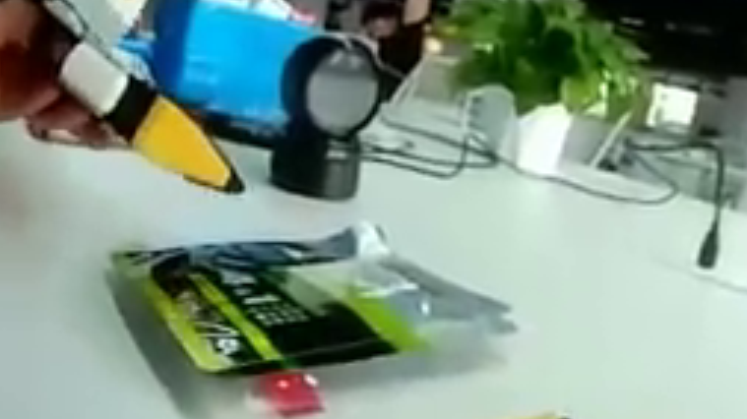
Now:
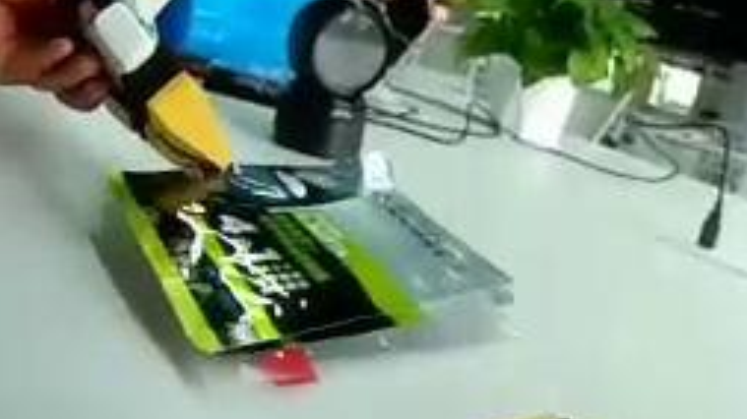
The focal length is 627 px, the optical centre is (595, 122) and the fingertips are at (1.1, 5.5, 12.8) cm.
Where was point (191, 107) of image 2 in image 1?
[183, 137]
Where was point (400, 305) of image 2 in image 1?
[400, 333]
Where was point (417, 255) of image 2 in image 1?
[416, 286]
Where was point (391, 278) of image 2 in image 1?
[390, 309]
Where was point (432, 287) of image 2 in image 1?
[432, 316]
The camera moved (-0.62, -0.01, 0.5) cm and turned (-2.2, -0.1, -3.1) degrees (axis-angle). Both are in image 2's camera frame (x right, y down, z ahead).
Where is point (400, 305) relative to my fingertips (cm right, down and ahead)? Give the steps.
Match in image 1: (400, 333)
Lens distortion: too large to triangulate
Estimated depth ≈ 22.9 cm
Right of the camera ≈ -7.6 cm
Down from the camera ≈ 7.2 cm
Offset = (right, down, depth) - fingertips = (-7.6, 7.2, 22.9) - (1.1, 5.5, 12.8) = (-8.7, 1.7, 10.1) cm
If I closed now, would that point be between the fingertips? no
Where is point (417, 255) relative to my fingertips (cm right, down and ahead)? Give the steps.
Match in image 1: (416, 286)
Lens distortion: small
Corrected for the turn = (416, 286) rotated by (2.2, 0.1, 3.1) degrees = (411, 251)
Parallax in x = 411 - 417 = -6 px, too small to triangulate
Estimated depth ≈ 26.8 cm
Right of the camera ≈ -7.9 cm
Down from the camera ≈ 6.0 cm
Offset = (right, down, depth) - fingertips = (-7.9, 6.0, 26.8) - (1.1, 5.5, 12.8) = (-9.0, 0.5, 14.0) cm
If I closed now, would that point be between the fingertips? no
